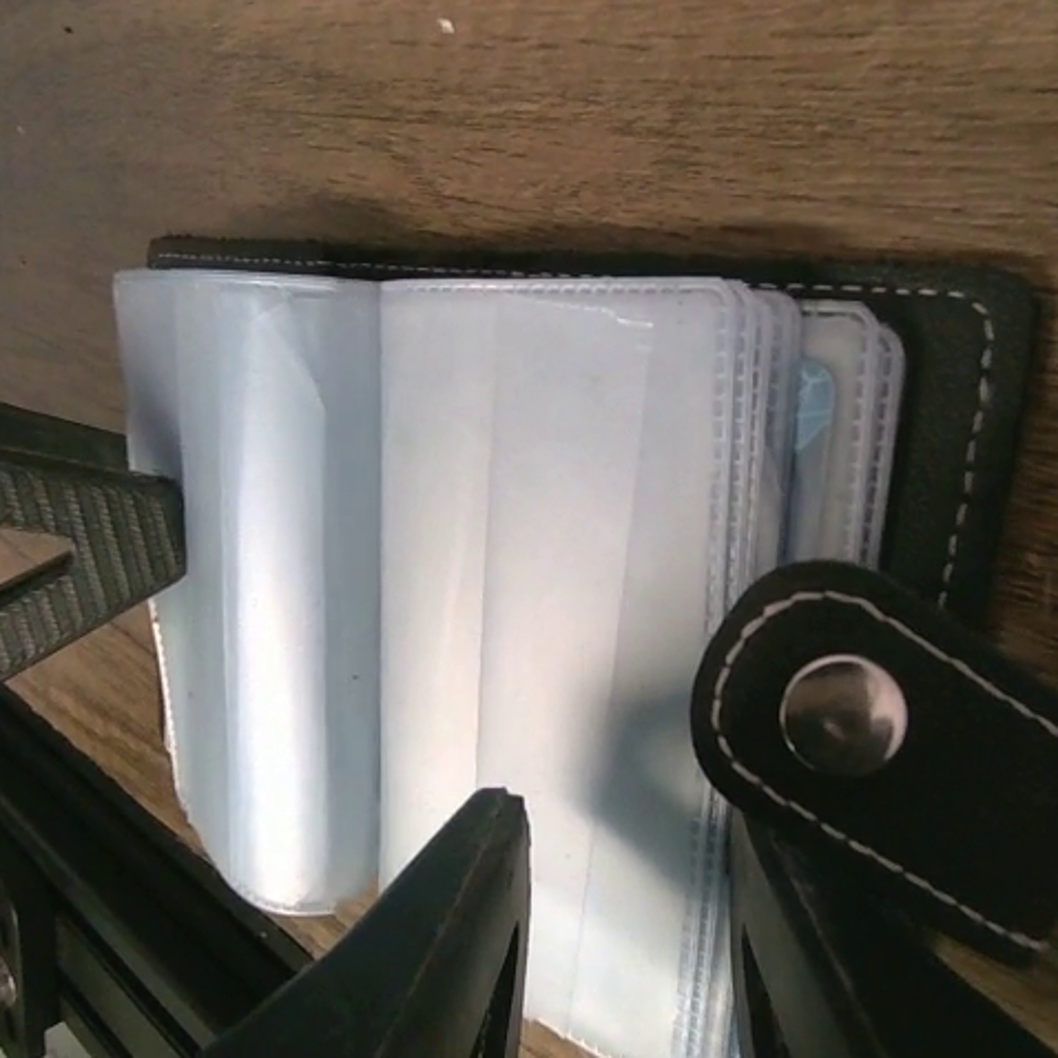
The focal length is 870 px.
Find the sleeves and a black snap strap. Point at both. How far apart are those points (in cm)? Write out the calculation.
Sleeves: at (554, 532), depth ~ 10.0 cm
Black snap strap: at (908, 751), depth ~ 6.9 cm
Offset in the image plane ~ 3.5 cm
Depth offset = 10.0 - 6.9 = 3.1 cm
Distance = sqrt(offset in the image plane**2 + depth offset**2) = sqrt(3.5**2 + 3.1**2) = 4.7 cm
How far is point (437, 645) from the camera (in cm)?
11.7
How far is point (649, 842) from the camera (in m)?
0.099
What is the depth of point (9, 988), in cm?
26.1
